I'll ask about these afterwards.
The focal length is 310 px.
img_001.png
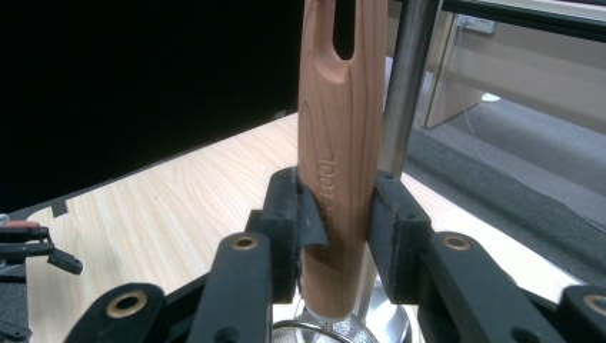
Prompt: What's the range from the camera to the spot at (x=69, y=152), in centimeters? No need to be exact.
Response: 75 centimeters

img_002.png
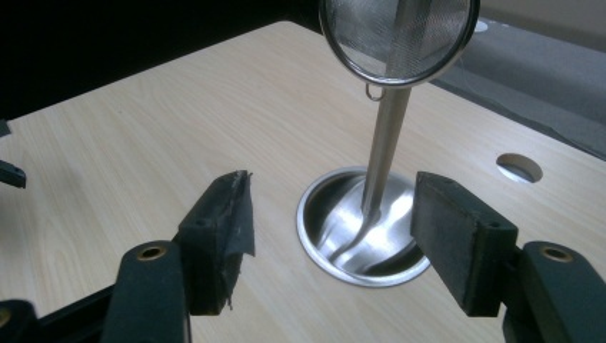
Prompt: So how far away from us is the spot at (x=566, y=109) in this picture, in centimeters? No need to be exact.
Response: 154 centimeters

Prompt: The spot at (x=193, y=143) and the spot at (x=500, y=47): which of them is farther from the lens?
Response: the spot at (x=500, y=47)

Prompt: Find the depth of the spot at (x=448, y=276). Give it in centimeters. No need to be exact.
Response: 8 centimeters

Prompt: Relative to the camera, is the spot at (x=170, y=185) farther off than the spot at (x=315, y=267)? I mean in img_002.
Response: yes

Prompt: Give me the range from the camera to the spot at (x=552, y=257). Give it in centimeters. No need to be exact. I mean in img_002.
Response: 6 centimeters

